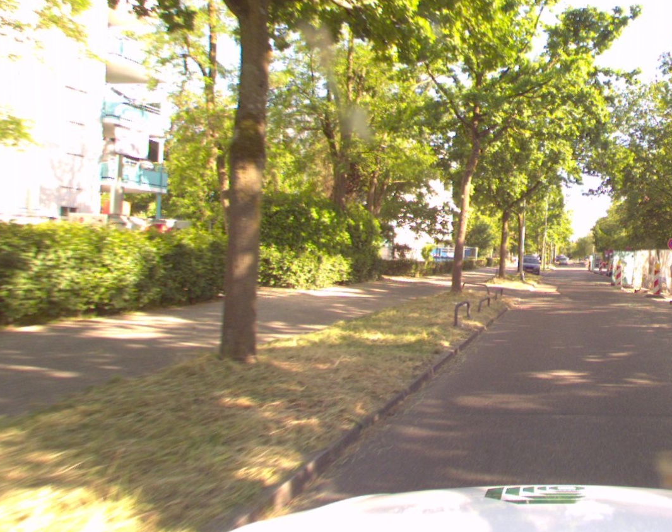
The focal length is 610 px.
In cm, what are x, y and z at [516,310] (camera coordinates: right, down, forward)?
(513, 129, 1697)

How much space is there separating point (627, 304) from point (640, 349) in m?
9.98

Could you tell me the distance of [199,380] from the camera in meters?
6.53

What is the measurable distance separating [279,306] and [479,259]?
4773 cm

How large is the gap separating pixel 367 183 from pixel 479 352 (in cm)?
1917

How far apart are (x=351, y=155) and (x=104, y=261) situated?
12.8m

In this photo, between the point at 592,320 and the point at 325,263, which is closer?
the point at 592,320

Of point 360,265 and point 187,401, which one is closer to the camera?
point 187,401

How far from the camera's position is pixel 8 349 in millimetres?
9150

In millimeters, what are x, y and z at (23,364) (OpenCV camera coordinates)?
(-3239, 1066, 8219)

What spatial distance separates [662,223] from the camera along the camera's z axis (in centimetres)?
4410

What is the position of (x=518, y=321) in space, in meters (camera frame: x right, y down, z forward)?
(4.35, 1.34, 14.23)

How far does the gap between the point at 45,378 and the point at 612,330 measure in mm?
9426

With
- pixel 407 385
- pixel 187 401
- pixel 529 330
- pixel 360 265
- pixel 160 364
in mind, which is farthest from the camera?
pixel 360 265

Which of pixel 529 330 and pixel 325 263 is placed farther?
pixel 325 263

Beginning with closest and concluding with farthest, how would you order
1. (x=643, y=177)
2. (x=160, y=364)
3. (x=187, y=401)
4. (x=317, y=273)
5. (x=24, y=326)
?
(x=187, y=401)
(x=160, y=364)
(x=24, y=326)
(x=317, y=273)
(x=643, y=177)

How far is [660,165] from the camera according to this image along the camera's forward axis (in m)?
31.3

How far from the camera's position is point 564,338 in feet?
35.4

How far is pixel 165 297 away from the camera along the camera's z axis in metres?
14.5

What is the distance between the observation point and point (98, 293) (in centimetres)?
1220

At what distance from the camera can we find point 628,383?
679cm

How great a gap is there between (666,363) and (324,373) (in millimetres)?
4851

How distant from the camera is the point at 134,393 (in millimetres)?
6172
